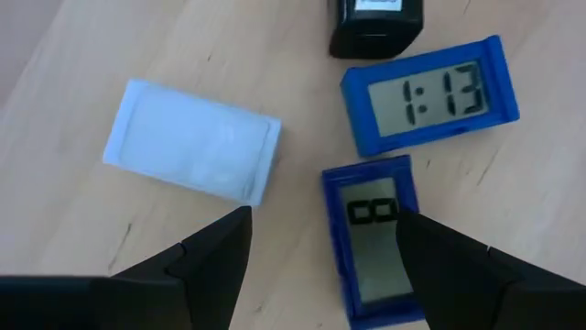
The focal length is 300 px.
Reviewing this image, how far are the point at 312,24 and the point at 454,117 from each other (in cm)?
7.1

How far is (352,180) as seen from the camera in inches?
4.50

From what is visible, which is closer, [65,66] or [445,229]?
[445,229]

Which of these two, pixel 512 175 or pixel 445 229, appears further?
pixel 512 175

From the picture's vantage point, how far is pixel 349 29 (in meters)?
0.103

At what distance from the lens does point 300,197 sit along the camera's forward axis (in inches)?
4.96

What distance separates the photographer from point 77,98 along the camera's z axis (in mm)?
125

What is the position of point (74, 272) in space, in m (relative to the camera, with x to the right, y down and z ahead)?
(-0.093, 0.044, 0.123)

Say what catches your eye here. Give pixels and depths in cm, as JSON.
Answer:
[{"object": "small blue clock", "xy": [371, 240], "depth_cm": 11.4}, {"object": "pale white box", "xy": [190, 152], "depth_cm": 11.1}]

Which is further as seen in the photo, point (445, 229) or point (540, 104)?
point (540, 104)

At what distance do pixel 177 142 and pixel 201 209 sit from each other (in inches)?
1.21

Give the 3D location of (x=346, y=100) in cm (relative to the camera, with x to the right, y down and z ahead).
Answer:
(2.1, -2.8, 12.2)

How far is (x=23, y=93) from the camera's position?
0.125m

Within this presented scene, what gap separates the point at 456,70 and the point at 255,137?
83 millimetres

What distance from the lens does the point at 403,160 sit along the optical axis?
115 millimetres

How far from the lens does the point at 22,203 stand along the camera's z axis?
0.405 ft

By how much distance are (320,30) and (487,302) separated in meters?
0.115

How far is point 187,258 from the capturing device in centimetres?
6.6
